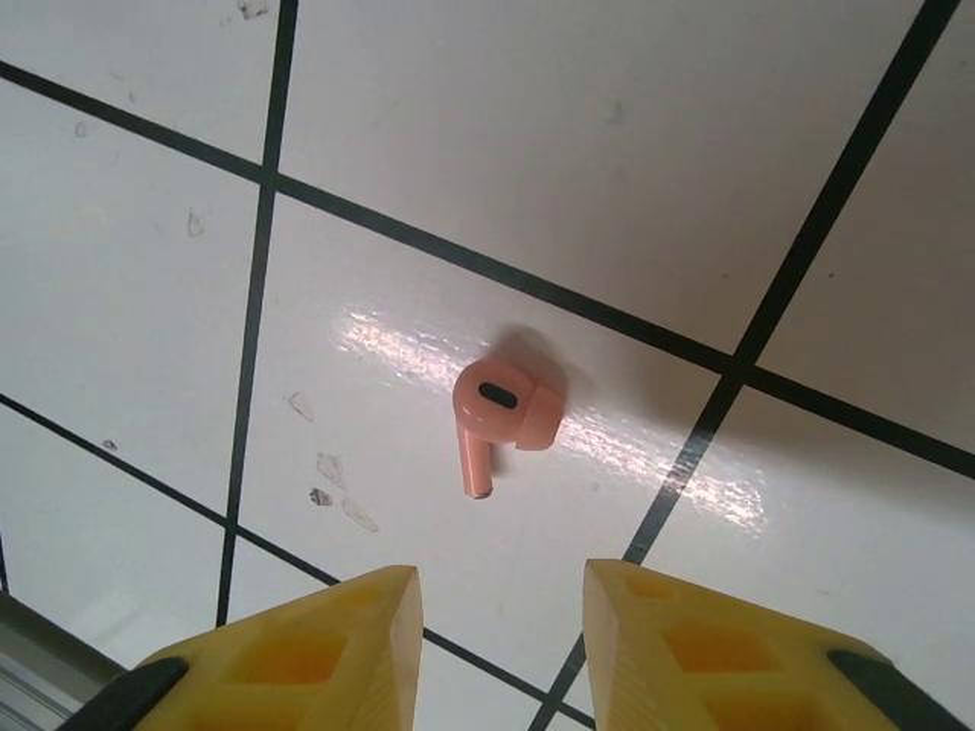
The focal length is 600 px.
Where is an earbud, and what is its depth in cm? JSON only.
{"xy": [503, 407], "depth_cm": 11.5}
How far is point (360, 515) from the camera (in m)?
0.15
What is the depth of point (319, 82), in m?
0.11
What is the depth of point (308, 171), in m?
0.12
